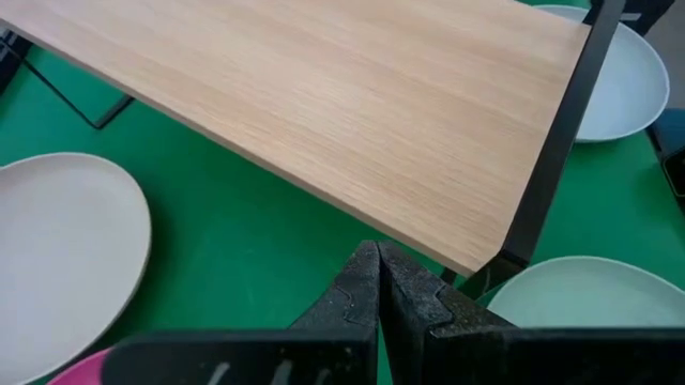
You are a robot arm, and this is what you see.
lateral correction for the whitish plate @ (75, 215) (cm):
26 left
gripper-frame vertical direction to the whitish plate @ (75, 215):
down
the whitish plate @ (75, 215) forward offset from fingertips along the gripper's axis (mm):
194
